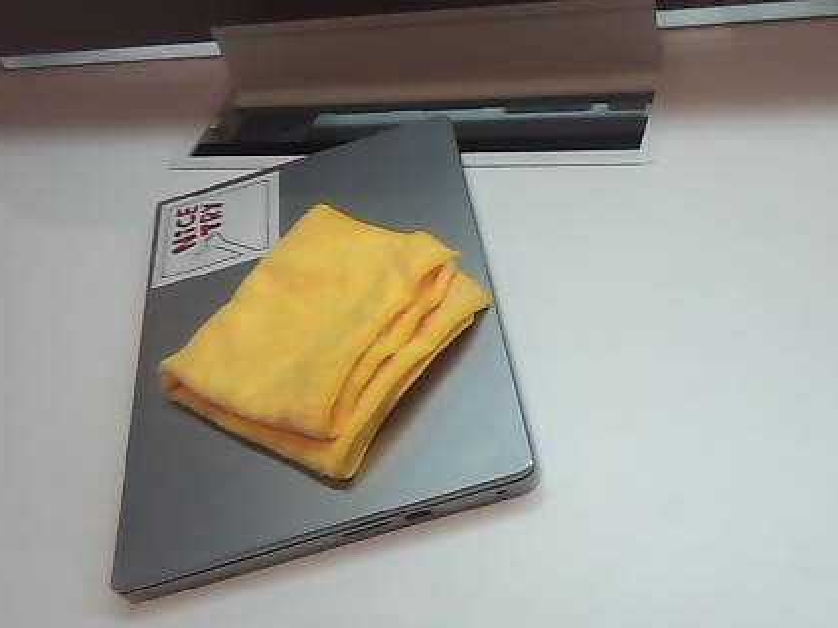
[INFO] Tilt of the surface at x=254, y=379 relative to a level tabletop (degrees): 8 degrees
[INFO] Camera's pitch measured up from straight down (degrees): 46 degrees
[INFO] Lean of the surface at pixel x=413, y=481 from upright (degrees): 90 degrees
